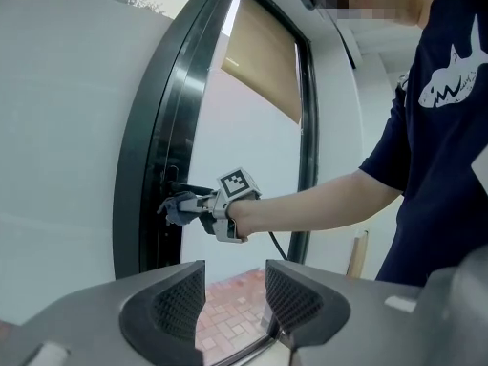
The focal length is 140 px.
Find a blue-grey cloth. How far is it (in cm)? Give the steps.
Pixel: (180, 219)
Opposite edges: (173, 196), (185, 225)
Apparent span = sqrt((185 - 173)^2 + (225 - 196)^2) = 31 px
Actual span: about 7.6 cm
Depth = focal length * actual span / apparent span = 140 * 7.6 / 31 = 34.3 cm
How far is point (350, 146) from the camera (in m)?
0.744
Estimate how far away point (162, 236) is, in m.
0.366
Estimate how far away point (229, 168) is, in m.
0.523
